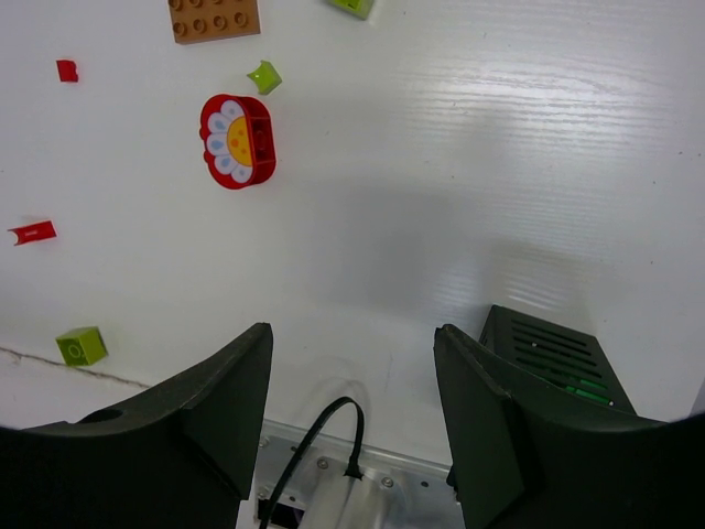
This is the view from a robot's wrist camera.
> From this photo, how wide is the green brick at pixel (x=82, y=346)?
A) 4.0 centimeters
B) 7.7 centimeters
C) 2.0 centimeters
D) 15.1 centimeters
A
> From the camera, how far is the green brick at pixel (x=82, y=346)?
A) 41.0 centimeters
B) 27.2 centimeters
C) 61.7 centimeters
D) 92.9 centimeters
A
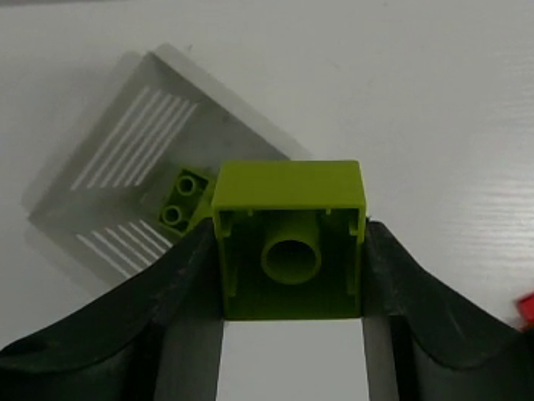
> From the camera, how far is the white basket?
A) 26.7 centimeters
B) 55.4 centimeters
A
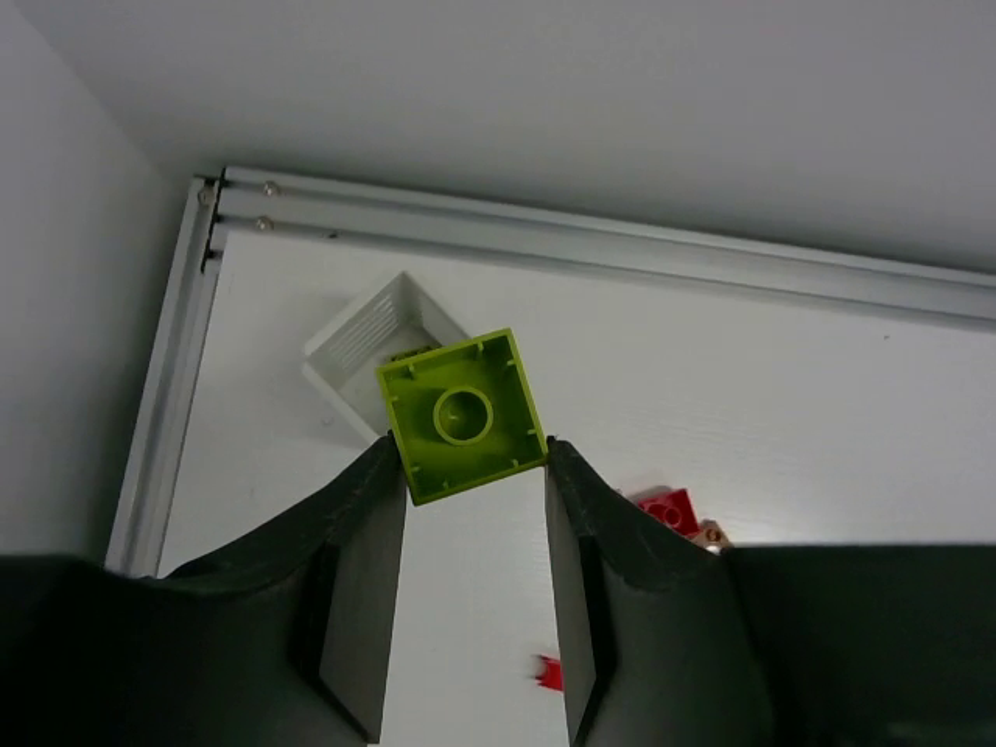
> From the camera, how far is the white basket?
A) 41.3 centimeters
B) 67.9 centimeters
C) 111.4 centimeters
A
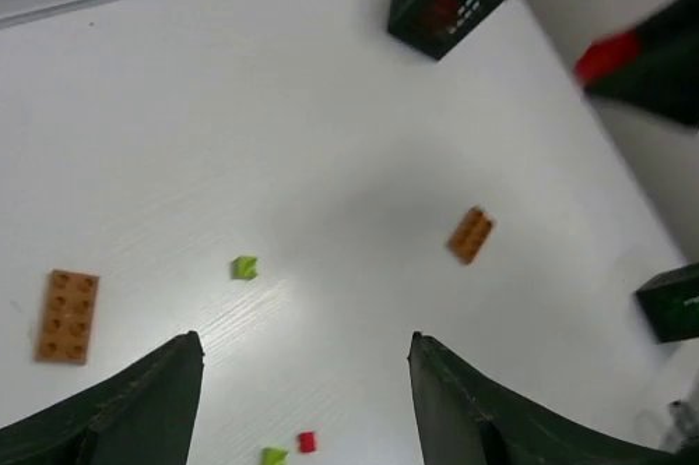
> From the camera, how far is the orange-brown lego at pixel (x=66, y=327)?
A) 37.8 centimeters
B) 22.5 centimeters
A
